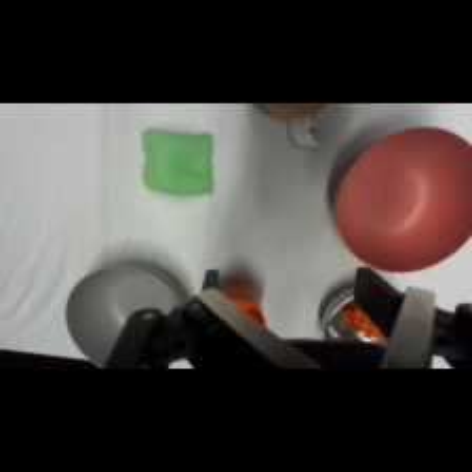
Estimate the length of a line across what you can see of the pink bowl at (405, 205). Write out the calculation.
Physical span ≈ 17.2 cm
Edges: (403, 131), (403, 270)
Span in pixels = 270 - 131 = 139 px
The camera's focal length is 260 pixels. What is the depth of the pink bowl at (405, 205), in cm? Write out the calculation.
Depth = focal length · physical span / span in pixels = 260 · 17.2 / 139 = 32.2 cm
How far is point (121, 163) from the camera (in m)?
0.36
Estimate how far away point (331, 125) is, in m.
0.34
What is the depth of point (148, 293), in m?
0.41
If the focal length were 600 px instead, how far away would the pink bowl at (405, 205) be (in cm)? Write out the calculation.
Depth = focal length · physical span / span in pixels = 600 · 17.2 / 139 = 74.2 cm
